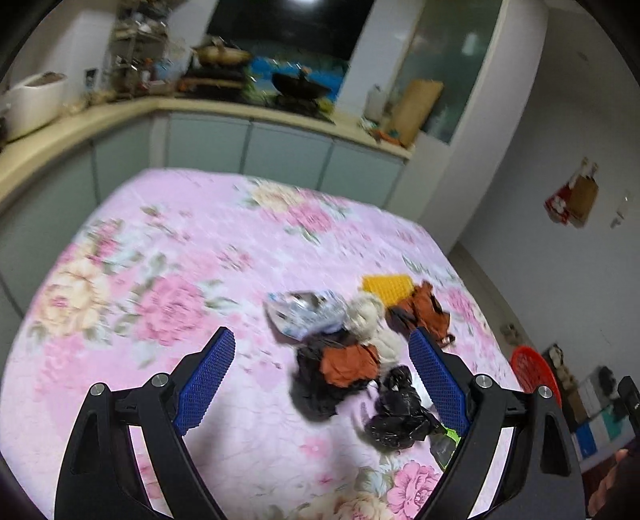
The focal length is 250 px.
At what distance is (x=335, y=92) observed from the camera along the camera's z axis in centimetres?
125.9

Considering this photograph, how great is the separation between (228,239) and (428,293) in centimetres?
26.0

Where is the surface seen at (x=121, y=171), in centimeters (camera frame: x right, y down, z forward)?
(-68.8, -32.9, 60.1)

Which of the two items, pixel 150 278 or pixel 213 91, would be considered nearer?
pixel 150 278

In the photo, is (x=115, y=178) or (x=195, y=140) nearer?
(x=115, y=178)

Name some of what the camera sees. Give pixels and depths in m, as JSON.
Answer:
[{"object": "pink floral table cloth", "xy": [160, 248], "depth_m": 0.254}, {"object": "brown wrapper", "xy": [424, 312], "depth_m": 0.256}, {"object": "orange wrapper", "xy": [350, 364], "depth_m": 0.153}, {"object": "silver-blue wrapper", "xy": [304, 316], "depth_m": 0.225}]

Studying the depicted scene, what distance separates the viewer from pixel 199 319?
21.2cm

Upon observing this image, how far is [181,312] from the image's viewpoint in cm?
21.0

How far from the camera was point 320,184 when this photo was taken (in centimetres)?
110.6

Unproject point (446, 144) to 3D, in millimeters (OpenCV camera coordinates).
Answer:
(525, -502, 835)

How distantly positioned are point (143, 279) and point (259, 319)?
0.137m

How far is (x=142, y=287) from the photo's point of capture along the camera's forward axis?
0.210 m

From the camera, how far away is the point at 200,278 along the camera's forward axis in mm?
248

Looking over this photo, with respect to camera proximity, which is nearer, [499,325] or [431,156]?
[431,156]

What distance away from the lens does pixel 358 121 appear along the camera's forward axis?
1.370 meters

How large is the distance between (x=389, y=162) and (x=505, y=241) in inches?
60.74

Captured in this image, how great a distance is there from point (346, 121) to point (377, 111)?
0.836 feet

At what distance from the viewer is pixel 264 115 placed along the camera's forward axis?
2.775ft
